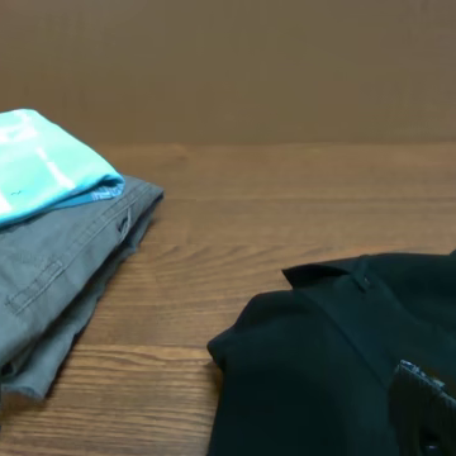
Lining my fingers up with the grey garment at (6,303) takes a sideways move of 11 centimeters left.
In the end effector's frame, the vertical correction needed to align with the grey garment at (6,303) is 7 centimeters down.
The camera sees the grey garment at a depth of 24 centimeters.
